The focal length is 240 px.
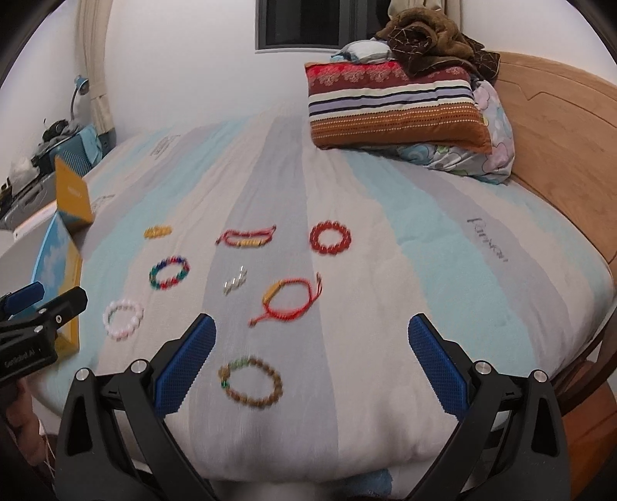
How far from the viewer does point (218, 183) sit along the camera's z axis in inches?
22.49

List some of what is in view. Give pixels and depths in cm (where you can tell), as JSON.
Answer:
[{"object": "striped bedsheet", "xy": [386, 239], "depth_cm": 38.3}, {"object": "headboard", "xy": [559, 147]}, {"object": "striped pillow", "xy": [393, 112], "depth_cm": 66.1}]

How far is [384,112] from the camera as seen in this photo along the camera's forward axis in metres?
0.68

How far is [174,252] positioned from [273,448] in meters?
0.32

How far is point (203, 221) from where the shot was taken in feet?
1.36

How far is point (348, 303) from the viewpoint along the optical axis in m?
0.28

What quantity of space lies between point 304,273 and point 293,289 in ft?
0.10

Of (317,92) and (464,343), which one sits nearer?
(464,343)

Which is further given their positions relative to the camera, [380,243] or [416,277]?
[380,243]

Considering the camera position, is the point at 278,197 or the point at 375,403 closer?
the point at 375,403

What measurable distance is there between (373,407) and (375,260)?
21.0cm

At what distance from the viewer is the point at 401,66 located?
0.63 metres

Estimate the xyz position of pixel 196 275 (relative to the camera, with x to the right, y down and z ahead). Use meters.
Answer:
(-0.169, 0.034, 0.308)

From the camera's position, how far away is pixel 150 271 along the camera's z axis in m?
0.31

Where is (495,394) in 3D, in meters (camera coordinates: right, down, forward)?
(0.056, 0.044, 0.047)

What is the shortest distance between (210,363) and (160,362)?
18.1 centimetres

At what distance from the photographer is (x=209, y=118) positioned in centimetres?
106.9

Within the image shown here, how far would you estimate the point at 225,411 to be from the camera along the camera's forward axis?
17.8 cm
